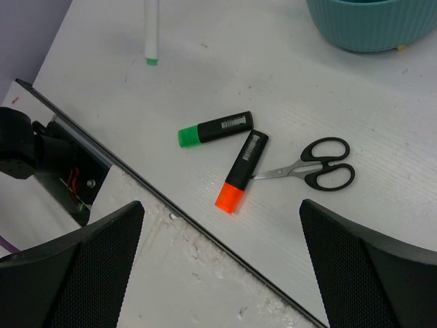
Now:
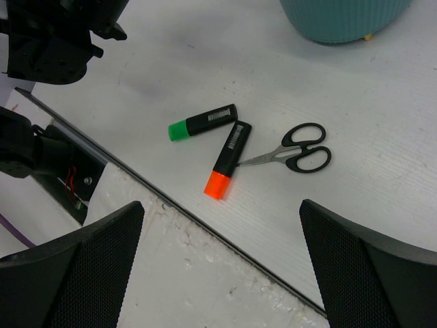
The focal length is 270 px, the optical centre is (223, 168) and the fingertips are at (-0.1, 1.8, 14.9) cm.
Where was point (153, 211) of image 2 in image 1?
[159, 220]
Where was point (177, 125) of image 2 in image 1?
[187, 130]
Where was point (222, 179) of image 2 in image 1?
[234, 192]
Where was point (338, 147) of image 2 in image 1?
[362, 165]
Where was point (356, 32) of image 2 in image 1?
[387, 42]
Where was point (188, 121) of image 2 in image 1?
[200, 127]
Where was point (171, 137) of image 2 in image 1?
[181, 142]
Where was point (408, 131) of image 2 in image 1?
out of view
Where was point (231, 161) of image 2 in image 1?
[245, 173]
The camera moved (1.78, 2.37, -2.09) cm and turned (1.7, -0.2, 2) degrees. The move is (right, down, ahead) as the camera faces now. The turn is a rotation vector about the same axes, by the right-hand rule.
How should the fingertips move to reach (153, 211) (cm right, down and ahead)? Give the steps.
Same point in image 1: (159, 220)
Lens distortion: small
With the camera's turn undone = (159, 220) rotated by (-1.7, 0.2, -2) degrees = (162, 231)
Shift in y = 231 − 211 = 20 px
Pixels from centre = 231 − 168 = 63 px
Depth = (focal length × move down − pixels from centre × move ahead) ÷ shift = (270 × 2.37 − 63 × (-2.09)) ÷ 20 = (639.9 − (-131.67)) ÷ 20 = 771.57 ÷ 20 = 38.6 cm
Right of the camera = (x − centre x) × depth ÷ focal length = (153 − 223) × 38.6 ÷ 270 = -10.0 cm
Down from the camera = (y − centre y) × depth ÷ focal length = (211 − 168) × 38.6 ÷ 270 = 6.1 cm
Offset = (right, down, depth) − fingertips = (-10.0, 6.1, 38.6) − (-0.1, 1.8, 14.9) = (-9.9, 4.3, 23.7) cm
If I closed now, would that point be between the fingertips? no
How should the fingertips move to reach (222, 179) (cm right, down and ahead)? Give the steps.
Same point in image 1: (234, 192)
Lens distortion: small
With the camera's turn undone = (234, 192) rotated by (-1.7, 0.2, -2) degrees = (236, 200)
Shift in y = 200 − 179 = 21 px
Pixels from centre = 200 − 168 = 32 px
Depth = (focal length × move down − pixels from centre × move ahead) ÷ shift = (270 × 2.37 − 32 × (-2.09)) ÷ 21 = (639.9 − (-66.88)) ÷ 21 = 706.78 ÷ 21 = 33.7 cm
Right of the camera = (x − centre x) × depth ÷ focal length = (222 − 223) × 33.7 ÷ 270 = -0.1 cm
Down from the camera = (y − centre y) × depth ÷ focal length = (179 − 168) × 33.7 ÷ 270 = 1.4 cm
Offset = (right, down, depth) − fingertips = (-0.1, 1.4, 33.7) − (-0.1, 1.8, 14.9) = (0.0, -0.4, 18.8) cm
If I closed now, would that point be between the fingertips? no
